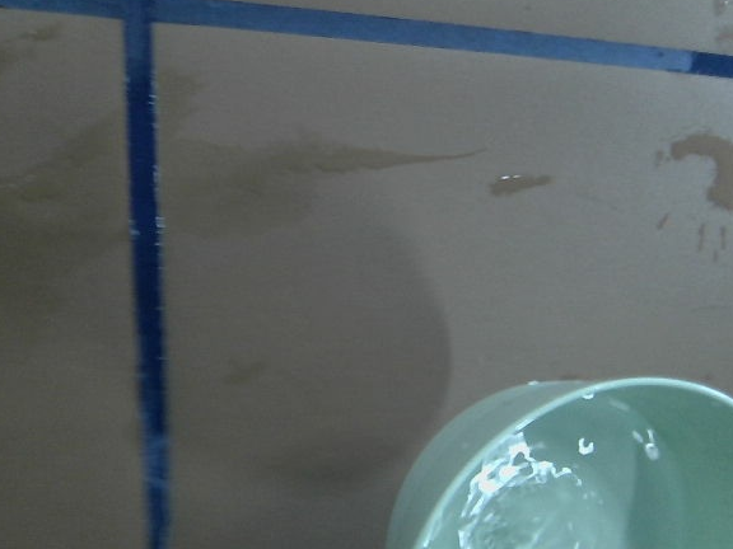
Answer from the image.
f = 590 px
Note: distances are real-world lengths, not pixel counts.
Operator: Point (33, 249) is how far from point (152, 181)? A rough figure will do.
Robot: 2 inches
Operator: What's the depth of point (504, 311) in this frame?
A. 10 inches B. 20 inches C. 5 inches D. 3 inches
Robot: A. 10 inches
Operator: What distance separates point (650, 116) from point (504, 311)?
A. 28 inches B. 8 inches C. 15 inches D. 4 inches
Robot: D. 4 inches
